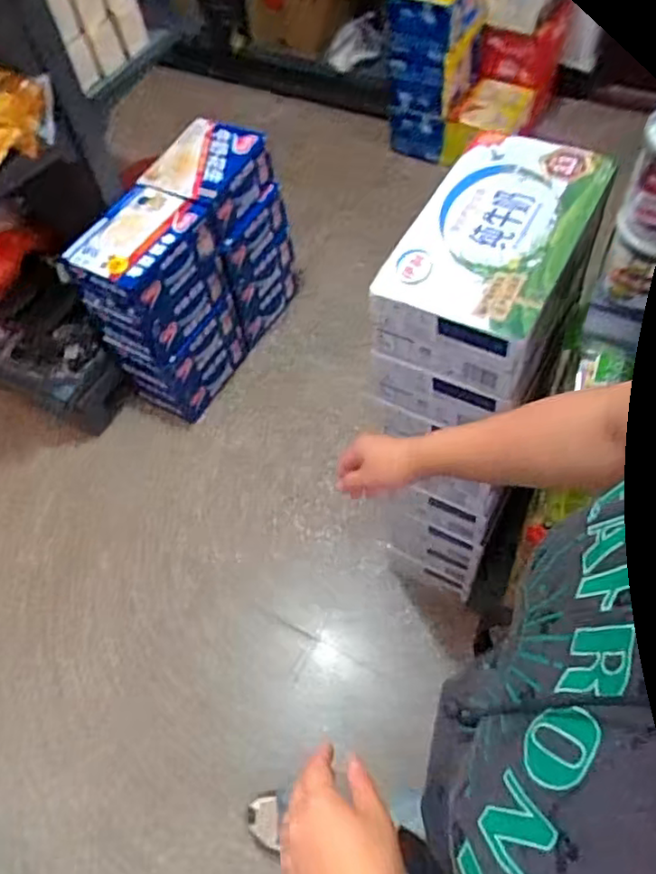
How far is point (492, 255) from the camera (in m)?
0.825
